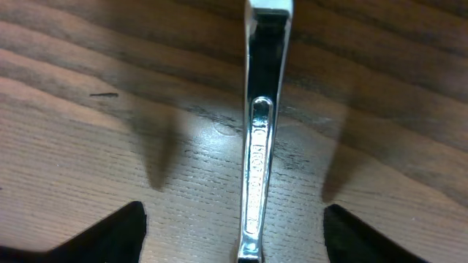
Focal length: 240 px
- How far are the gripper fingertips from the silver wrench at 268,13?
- Roughly 7.3 cm.
